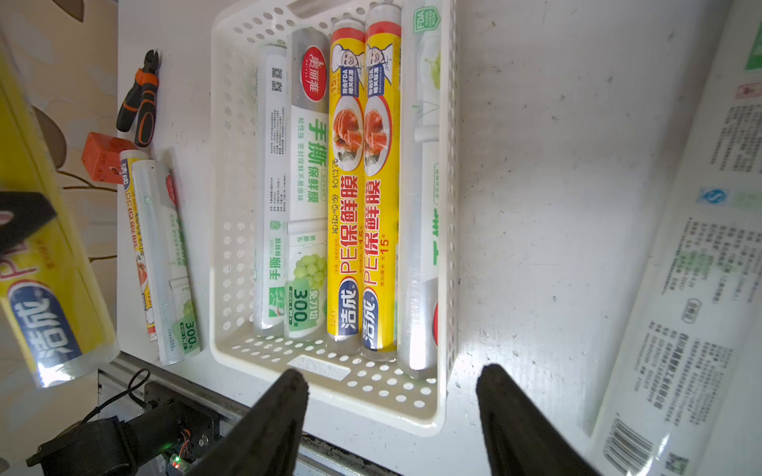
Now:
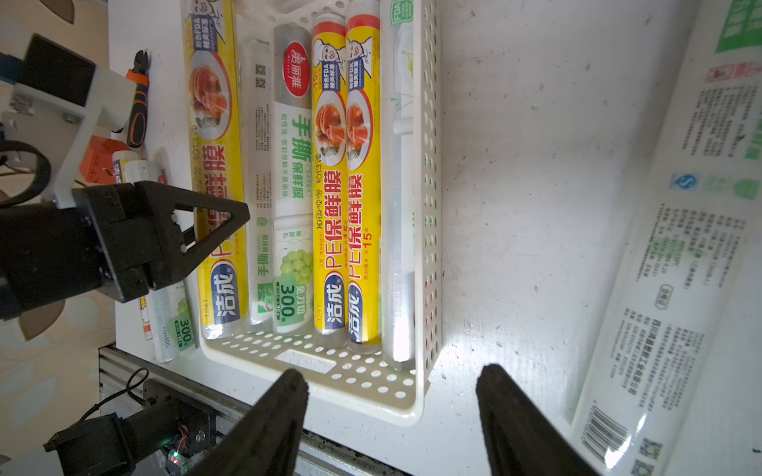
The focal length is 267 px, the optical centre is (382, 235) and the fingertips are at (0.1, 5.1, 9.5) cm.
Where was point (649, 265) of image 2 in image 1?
[676, 279]
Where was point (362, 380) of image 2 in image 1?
[378, 388]
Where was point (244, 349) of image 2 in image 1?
[255, 354]
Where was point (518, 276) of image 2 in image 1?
[536, 285]
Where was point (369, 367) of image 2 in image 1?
[384, 374]
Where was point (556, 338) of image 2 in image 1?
[575, 349]
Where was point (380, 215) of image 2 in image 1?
[398, 221]
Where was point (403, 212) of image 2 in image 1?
[423, 219]
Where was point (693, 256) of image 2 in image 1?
[722, 271]
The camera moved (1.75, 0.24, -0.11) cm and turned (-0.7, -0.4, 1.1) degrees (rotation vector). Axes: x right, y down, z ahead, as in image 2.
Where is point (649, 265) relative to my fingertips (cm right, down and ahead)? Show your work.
Match in image 1: (676, 279)
Lens distortion: small
Without the rotation = (676, 279) rotated by (0.7, 0.4, -1.1) degrees = (680, 270)
Shift in x = 680 - 649 = 31 px
Pixels from centre = 680 - 382 = 298 px
Depth = (focal length · move right - pixels from centre · move ahead) / shift = (267 · 1.75 - 298 · (-0.11)) / 31 = (467.25 - (-32.78)) / 31 = 500.03 / 31 = 16.1 cm
Right of the camera = (x - centre x) · depth / focal length = (649 - 382) · 16.1 / 267 = 16.1 cm
Down from the camera = (y - centre y) · depth / focal length = (265 - 235) · 16.1 / 267 = 1.8 cm
Offset = (right, down, depth) - fingertips = (16.1, 1.8, 16.1) - (0.1, 5.1, 9.5) = (16.0, -3.3, 6.6) cm
Between the fingers? no
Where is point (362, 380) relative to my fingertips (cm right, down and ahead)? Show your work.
Match in image 1: (378, 388)
Lens distortion: small
Without the rotation = (378, 388) rotated by (0.7, 0.4, -1.1) degrees = (383, 384)
Shift in x = 383 - 362 = 21 px
Pixels from centre = 383 - 382 = 1 px
Depth = (focal length · move right - pixels from centre · move ahead) / shift = (267 · 1.75 - 1 · (-0.11)) / 21 = (467.25 - (-0.11)) / 21 = 467.36 / 21 = 22.3 cm
Right of the camera ≈ -1.7 cm
Down from the camera ≈ 11.4 cm
Offset = (right, down, depth) - fingertips = (-1.7, 11.4, 22.3) - (0.1, 5.1, 9.5) = (-1.8, 6.3, 12.8) cm
Between the fingers? no
